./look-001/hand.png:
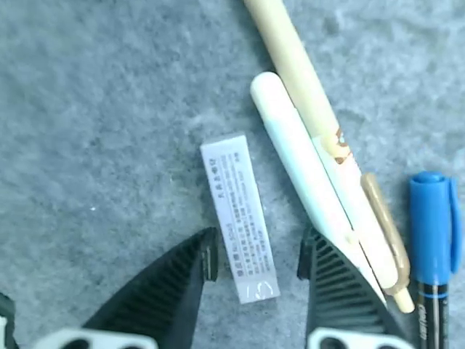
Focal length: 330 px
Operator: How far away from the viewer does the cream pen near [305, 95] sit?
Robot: 11.1 centimeters.
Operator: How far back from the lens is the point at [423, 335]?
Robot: 13.0 centimeters.
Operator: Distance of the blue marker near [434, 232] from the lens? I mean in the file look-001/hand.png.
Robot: 11.6 centimeters.
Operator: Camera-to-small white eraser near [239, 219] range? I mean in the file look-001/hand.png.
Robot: 12.4 centimeters.
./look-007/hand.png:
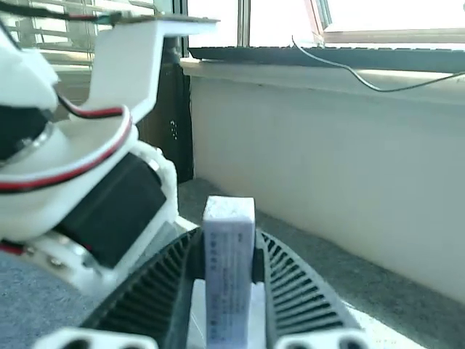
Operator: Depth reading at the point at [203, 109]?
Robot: 73.4 centimeters.
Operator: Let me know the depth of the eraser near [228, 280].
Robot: 11.9 centimeters.
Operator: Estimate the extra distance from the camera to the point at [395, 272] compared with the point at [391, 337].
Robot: 10.8 centimeters.
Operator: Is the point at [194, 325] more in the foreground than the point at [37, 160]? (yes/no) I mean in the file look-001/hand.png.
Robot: Yes.
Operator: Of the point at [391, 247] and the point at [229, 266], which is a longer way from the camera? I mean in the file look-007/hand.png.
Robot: The point at [391, 247].
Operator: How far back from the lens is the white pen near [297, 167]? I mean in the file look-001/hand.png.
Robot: 11.5 centimeters.
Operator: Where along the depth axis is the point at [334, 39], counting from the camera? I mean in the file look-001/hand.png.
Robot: 11.2 centimeters.
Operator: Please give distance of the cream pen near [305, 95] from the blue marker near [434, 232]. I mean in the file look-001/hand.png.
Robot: 6.6 centimeters.
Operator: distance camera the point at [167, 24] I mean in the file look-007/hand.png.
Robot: 12.1 centimeters.
